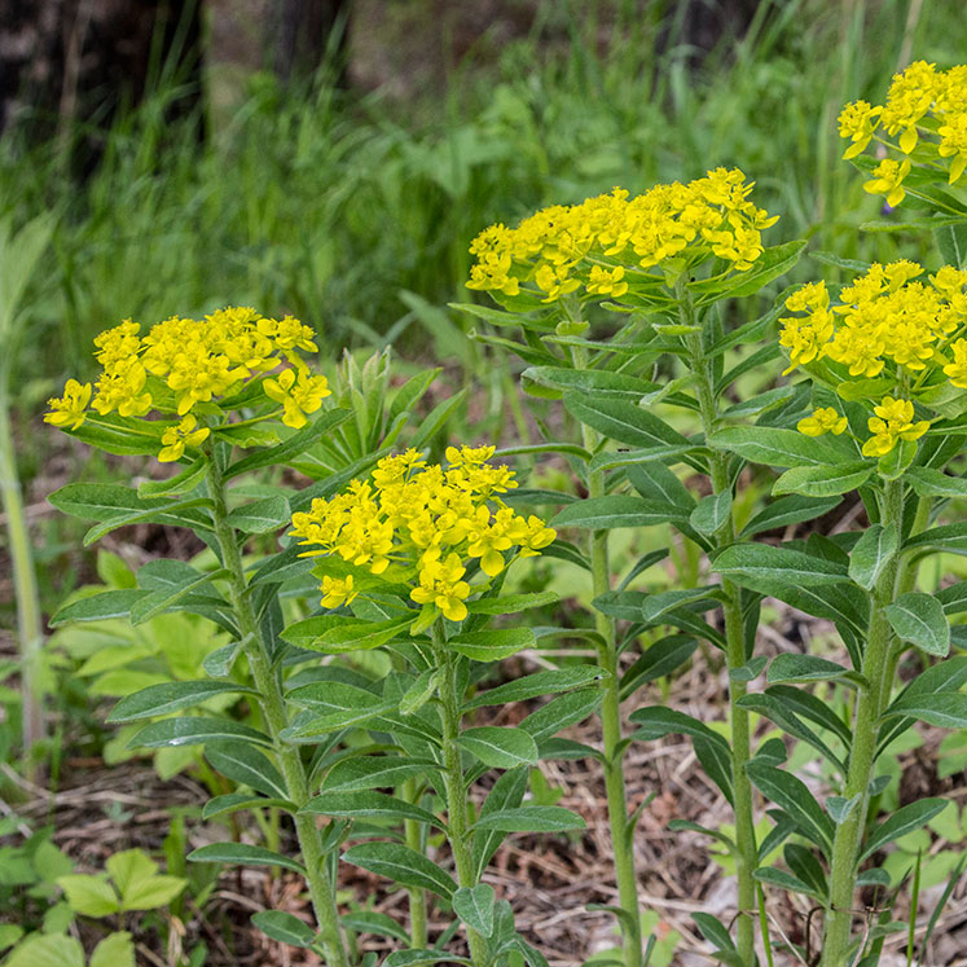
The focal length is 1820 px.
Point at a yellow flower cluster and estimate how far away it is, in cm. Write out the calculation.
Location: (622, 237)
Edge pixels: (471, 268), (777, 216)
Size in pixels = √((777 − 471)² + (268 − 216)²) = 310 px
Actual size ≈ 11.1 cm
Depth = focal length × actual size / size in pixels = 1820 × 11.1 / 310 = 65.2 cm
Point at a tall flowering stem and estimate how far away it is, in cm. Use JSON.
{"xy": [312, 858], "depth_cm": 71.5}
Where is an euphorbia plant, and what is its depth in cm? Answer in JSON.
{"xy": [223, 443], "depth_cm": 66.2}
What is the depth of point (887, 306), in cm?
60.2
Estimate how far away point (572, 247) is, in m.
0.658
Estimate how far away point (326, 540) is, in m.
0.606
